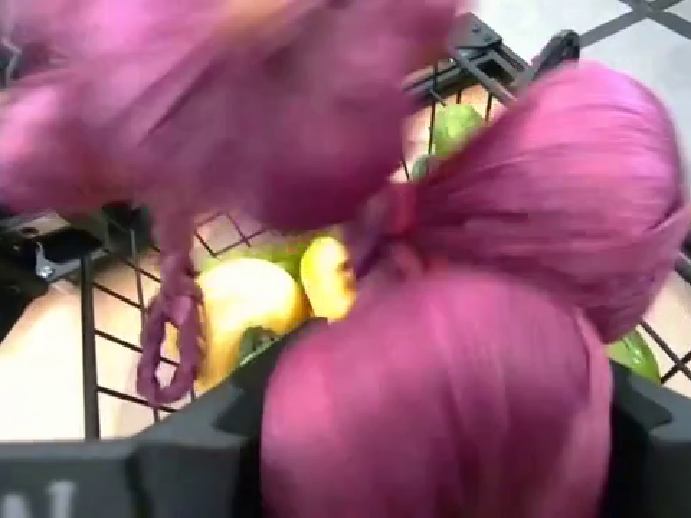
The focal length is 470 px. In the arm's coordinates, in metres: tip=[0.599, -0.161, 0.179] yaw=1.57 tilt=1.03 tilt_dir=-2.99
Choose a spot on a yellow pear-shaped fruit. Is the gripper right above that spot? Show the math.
Yellow pear-shaped fruit: pixel (326, 274)
Spot straight below the gripper: (478, 489)
Gap right in the image ≈ -0.053 m
Gap up in the image ≈ 0.073 m
Image right, in the arm's axes = (cos(yaw), sin(yaw)) = (cos(1.57), sin(1.57)) = (0.001, 1.000)
Image up, in the arm's axes = (-sin(yaw), cos(yaw)) = (-1.000, 0.001)
Move = gap right · image right + gap up · image up = -0.053 · (0.001, 1.000) + 0.073 · (-1.000, 0.001) = (-0.073, -0.053) m
Target = tip + move = (0.599, -0.161) + (-0.073, -0.053) = (0.526, -0.214) m
Length of the move = √((-0.073)² + (-0.053)²) = 0.090 m
Lined up (within 0.02 m)? 0.090 ≥ 0.02, so no
